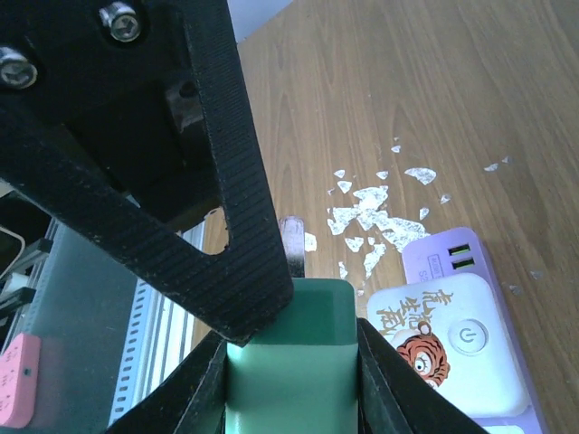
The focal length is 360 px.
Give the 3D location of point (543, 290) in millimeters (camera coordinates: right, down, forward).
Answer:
(152, 44, 212)

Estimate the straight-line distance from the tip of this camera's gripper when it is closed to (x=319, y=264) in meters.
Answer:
0.225

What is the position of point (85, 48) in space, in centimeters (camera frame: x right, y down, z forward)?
(-4.1, -3.4, 7.0)

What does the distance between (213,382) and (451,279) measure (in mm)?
126

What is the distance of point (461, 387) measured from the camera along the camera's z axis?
14.0 cm

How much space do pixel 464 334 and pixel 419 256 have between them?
9.3 centimetres

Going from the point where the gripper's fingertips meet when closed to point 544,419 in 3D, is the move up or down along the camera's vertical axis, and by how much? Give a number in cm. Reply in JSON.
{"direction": "down", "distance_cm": 7.3}

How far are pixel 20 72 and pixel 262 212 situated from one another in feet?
0.171

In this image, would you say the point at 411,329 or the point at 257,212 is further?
the point at 411,329

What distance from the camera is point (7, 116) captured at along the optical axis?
6.1cm

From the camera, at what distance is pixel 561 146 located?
23.9cm

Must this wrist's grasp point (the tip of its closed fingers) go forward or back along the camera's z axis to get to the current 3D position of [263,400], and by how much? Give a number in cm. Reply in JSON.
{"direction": "back", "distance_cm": 2.7}

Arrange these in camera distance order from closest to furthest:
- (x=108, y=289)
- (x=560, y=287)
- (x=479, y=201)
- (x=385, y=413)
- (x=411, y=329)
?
(x=385, y=413) → (x=411, y=329) → (x=560, y=287) → (x=479, y=201) → (x=108, y=289)

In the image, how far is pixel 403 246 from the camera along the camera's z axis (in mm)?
279

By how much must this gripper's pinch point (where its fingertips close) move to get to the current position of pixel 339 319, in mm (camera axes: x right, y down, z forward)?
(9, -13, -25)

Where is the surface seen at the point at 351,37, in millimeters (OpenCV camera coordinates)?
(75, -223, 433)

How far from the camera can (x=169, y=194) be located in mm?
143

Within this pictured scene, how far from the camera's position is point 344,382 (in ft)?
0.225

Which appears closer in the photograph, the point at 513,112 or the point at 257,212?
the point at 257,212

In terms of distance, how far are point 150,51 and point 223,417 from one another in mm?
83

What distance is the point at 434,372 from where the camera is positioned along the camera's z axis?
147 millimetres

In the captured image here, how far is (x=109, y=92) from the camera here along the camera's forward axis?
0.253ft

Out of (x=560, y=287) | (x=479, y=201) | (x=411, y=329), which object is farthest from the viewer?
(x=479, y=201)

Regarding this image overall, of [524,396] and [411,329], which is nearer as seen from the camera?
[524,396]

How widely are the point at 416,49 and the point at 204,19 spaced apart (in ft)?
1.141

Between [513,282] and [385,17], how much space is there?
33.5cm

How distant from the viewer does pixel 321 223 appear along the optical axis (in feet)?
1.107
